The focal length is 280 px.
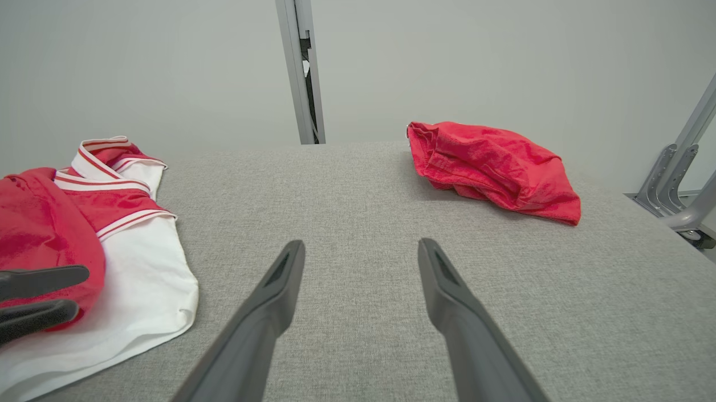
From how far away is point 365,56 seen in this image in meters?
0.662

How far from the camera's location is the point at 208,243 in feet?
0.780

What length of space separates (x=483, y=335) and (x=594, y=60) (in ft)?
2.872

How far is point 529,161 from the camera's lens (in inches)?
12.36

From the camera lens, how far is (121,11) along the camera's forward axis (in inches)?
23.11

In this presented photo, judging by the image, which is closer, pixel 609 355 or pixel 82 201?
pixel 609 355

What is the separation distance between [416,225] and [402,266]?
2.08 inches

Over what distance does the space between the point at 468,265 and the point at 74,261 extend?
0.947 feet

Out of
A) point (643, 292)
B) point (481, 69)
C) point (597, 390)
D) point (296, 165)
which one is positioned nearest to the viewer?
point (597, 390)

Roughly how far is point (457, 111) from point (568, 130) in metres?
0.310

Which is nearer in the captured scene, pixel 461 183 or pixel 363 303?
pixel 363 303

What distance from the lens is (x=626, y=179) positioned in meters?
0.825

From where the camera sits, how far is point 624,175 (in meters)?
0.818

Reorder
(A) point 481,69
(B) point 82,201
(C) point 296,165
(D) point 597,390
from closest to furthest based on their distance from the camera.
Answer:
(D) point 597,390
(B) point 82,201
(C) point 296,165
(A) point 481,69

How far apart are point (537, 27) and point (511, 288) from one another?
0.686 m

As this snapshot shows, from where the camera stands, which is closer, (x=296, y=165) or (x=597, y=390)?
(x=597, y=390)

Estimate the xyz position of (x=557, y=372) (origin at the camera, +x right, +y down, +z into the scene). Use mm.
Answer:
(112, 95, 147)

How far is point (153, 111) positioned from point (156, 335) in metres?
0.713

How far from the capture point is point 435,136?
0.266m

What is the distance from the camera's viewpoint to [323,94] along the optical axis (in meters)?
0.706

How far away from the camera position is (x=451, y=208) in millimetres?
275

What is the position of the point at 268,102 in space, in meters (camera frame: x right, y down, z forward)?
(-0.216, -0.237, 0.700)

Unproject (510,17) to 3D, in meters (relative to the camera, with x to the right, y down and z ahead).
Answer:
(0.328, -0.395, 0.625)
